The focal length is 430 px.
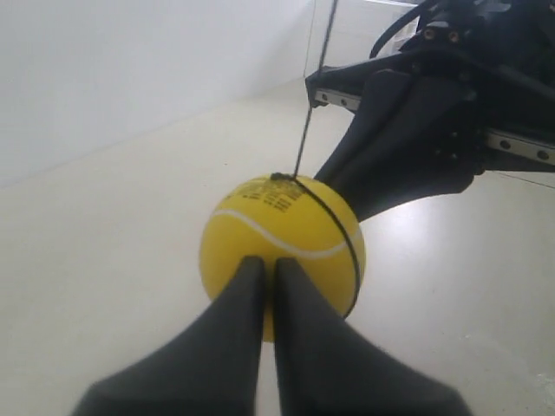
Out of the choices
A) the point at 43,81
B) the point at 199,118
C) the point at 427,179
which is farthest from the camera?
the point at 199,118

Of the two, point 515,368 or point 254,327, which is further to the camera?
point 515,368

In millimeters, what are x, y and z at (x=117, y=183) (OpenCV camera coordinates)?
(-206, -7, 559)

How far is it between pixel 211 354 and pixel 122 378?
0.046ft

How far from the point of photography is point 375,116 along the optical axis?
0.189 m

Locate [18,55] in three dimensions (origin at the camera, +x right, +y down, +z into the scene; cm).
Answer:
(-28.3, -14.7, 47.5)

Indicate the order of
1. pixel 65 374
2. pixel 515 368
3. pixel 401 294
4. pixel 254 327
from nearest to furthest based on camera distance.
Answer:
pixel 254 327
pixel 65 374
pixel 515 368
pixel 401 294

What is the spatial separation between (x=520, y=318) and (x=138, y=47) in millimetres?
588

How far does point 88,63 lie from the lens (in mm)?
560

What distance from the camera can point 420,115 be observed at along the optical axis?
18.3 cm

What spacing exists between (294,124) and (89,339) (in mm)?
598

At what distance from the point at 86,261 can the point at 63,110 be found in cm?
23.5

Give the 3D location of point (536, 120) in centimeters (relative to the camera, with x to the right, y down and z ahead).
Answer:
(10.4, -2.7, 17.2)

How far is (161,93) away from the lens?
705mm

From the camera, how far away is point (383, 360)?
68mm

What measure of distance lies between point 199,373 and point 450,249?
507 mm

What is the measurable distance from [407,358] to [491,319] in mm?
113

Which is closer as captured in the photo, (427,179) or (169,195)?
(427,179)

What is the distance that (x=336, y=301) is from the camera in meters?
0.130

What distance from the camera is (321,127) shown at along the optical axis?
2.804 feet

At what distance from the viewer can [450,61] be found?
182 millimetres

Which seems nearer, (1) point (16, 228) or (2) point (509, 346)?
(2) point (509, 346)

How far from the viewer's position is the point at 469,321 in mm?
406
